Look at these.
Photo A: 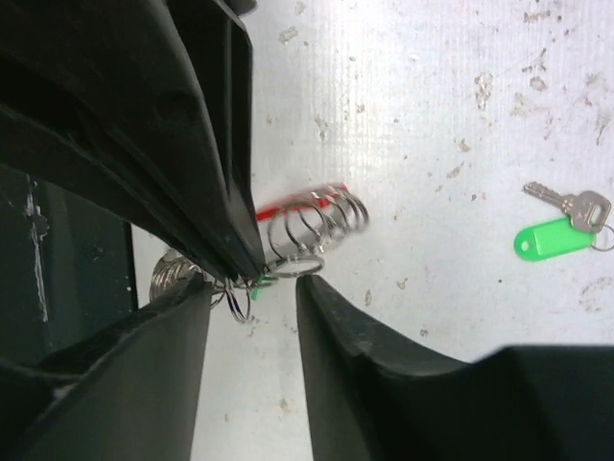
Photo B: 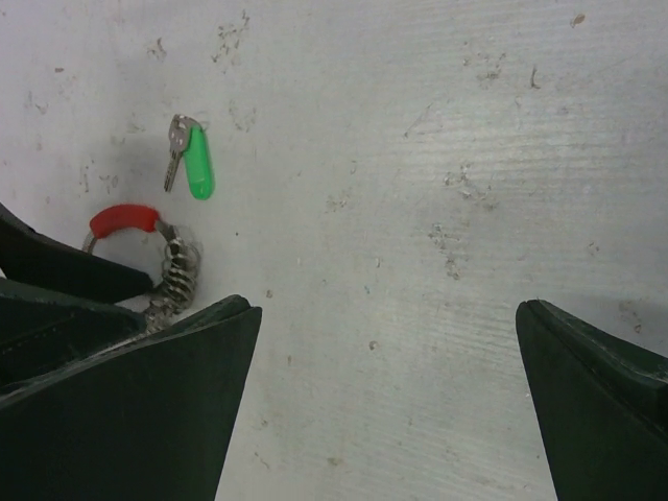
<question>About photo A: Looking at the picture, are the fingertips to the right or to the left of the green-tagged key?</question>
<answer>left</answer>
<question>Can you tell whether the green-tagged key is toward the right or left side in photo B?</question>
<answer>left</answer>
